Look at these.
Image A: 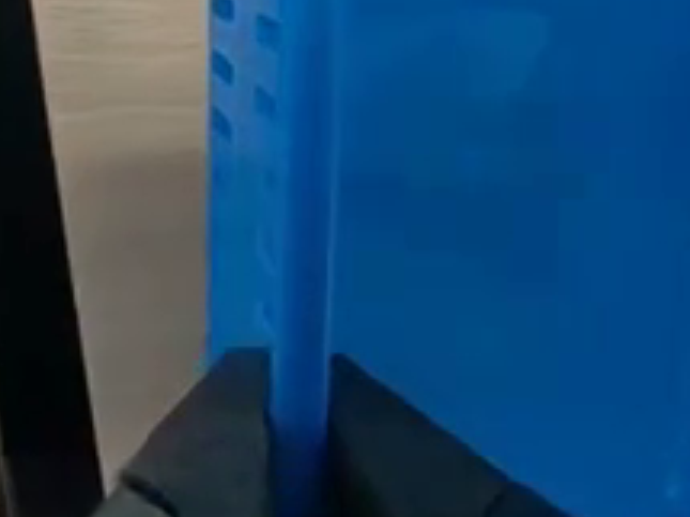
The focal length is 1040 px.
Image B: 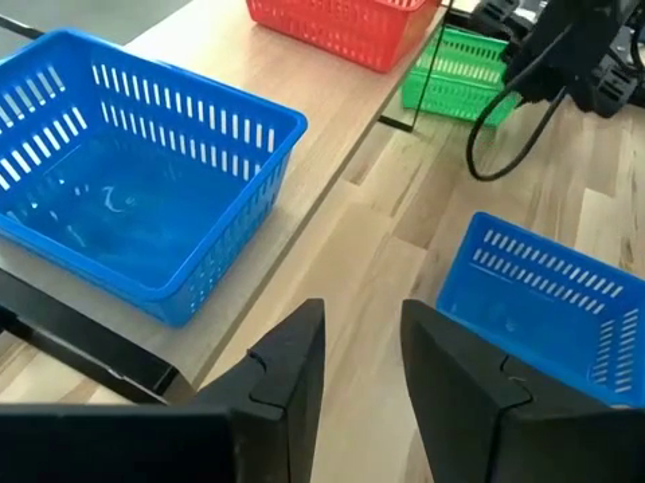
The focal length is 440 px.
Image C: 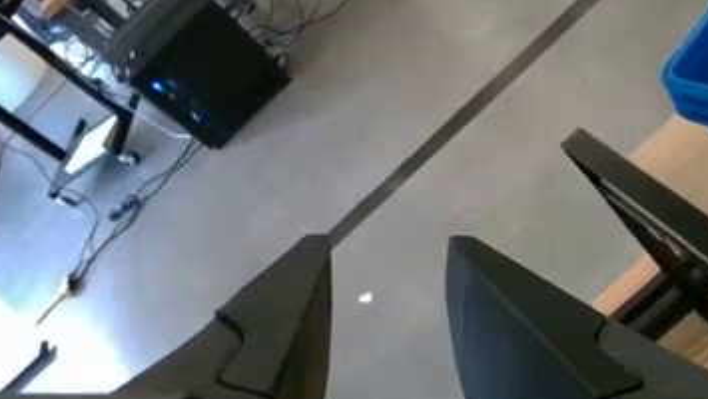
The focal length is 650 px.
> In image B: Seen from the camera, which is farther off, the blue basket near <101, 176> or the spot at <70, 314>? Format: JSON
{"result": "blue basket near <101, 176>"}
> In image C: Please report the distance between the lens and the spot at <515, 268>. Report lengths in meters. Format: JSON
{"result_m": 0.093}
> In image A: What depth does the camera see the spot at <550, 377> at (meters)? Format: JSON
{"result_m": 0.203}
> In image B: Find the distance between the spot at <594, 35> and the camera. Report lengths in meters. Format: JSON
{"result_m": 0.334}
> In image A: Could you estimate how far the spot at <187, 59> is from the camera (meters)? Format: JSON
{"result_m": 0.304}
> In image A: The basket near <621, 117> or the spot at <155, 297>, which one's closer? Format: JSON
{"result": "basket near <621, 117>"}
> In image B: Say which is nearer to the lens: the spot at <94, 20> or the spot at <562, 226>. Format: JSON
{"result": "spot at <562, 226>"}
